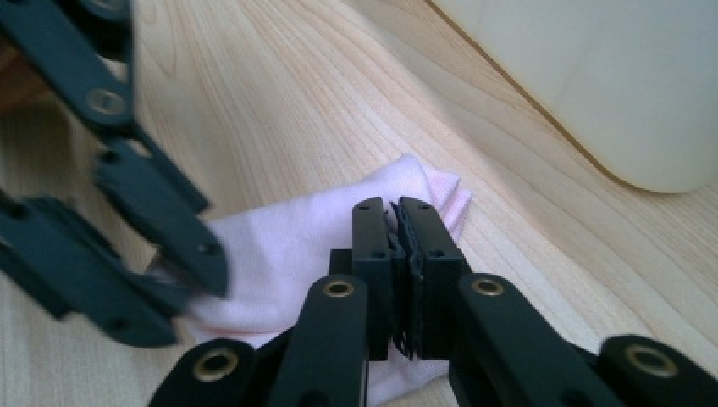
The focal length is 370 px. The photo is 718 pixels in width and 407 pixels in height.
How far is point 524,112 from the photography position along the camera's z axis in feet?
0.551

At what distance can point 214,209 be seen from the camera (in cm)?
13.8

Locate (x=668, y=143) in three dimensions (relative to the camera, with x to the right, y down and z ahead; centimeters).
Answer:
(10.5, -2.0, 12.4)

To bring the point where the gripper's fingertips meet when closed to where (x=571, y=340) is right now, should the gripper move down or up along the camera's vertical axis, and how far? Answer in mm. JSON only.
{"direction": "down", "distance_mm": 36}

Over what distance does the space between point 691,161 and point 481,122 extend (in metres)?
0.074

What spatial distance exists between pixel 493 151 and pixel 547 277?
2.20 inches

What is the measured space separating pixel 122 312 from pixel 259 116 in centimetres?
11.0

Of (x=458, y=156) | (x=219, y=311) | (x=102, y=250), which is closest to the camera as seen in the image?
(x=102, y=250)

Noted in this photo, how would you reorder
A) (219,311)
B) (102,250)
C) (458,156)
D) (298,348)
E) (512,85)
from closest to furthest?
(298,348) → (102,250) → (219,311) → (458,156) → (512,85)

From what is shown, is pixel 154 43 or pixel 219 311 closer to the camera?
pixel 219 311

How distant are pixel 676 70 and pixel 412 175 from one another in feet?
0.283

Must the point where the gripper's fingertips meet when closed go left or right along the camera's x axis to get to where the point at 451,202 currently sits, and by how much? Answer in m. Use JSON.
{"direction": "right", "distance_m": 0.022}

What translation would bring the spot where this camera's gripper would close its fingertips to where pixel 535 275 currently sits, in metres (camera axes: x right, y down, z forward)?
(0.052, 0.018, 0.014)

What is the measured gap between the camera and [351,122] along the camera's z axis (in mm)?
163

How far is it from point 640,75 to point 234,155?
14.9 centimetres

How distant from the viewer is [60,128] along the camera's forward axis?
0.516 feet

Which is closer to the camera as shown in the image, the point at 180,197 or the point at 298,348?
the point at 298,348

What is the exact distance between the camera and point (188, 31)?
19.7 cm

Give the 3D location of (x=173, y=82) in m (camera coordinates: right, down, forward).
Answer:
(-0.088, -0.058, 0.175)

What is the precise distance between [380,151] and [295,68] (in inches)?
2.60

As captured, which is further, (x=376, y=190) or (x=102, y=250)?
(x=376, y=190)

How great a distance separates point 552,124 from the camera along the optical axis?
0.164m

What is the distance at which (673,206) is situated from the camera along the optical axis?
142 millimetres

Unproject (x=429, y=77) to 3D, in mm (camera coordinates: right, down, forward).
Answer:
(35, -62, 180)

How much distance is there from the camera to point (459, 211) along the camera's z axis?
12.7 centimetres

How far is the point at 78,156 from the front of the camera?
15.0 centimetres

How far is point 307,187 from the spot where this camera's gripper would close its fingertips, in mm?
45
